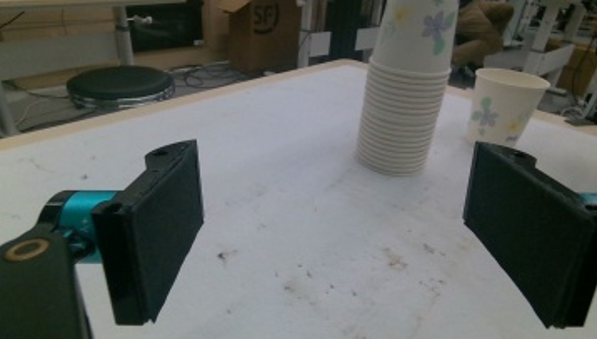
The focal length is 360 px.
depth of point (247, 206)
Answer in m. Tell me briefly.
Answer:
Point (247, 206) lies at roughly 0.287 meters from the camera.
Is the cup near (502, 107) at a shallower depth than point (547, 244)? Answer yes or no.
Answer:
no
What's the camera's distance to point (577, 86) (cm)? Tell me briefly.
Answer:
Along the camera's viewing axis, point (577, 86) is 282.3 centimeters out.
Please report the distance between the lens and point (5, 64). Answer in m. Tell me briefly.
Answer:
From where the picture was taken, point (5, 64) is about 1.721 meters away.
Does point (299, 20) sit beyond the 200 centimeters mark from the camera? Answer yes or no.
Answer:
yes
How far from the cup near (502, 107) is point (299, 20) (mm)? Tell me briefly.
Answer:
The cup near (502, 107) lies at a distance from point (299, 20) of about 2578 millimeters.
